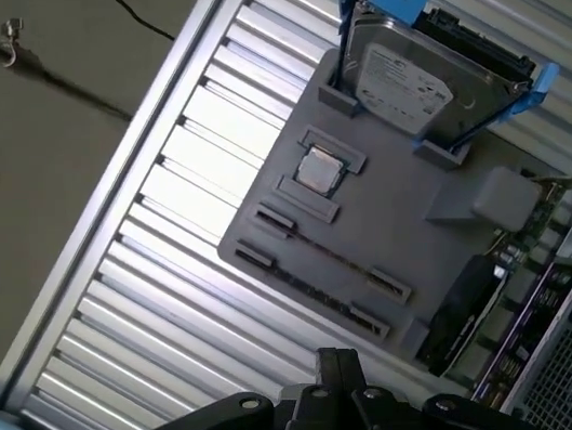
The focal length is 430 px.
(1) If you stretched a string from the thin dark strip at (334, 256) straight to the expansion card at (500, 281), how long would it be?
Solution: roughly 13 cm
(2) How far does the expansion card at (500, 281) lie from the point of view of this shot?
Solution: roughly 28 cm
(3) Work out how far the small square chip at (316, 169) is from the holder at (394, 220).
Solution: roughly 8 cm
